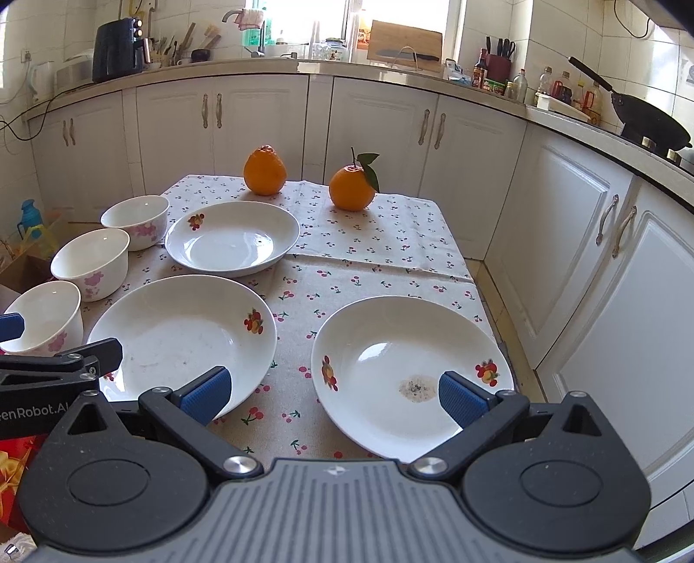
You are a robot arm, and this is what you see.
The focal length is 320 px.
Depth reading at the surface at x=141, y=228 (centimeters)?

36.8 cm

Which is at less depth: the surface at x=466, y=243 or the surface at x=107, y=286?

the surface at x=107, y=286

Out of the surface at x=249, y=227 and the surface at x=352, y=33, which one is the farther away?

the surface at x=352, y=33

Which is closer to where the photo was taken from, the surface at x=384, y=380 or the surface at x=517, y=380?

the surface at x=384, y=380

